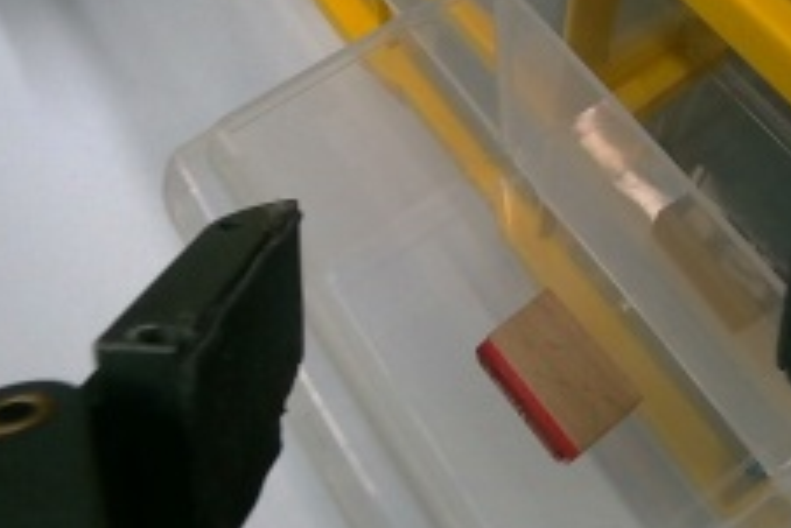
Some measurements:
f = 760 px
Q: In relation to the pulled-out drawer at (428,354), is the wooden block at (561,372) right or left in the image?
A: right
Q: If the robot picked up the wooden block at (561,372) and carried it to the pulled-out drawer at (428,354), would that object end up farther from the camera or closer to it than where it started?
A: farther
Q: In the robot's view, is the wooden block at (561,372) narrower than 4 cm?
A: yes
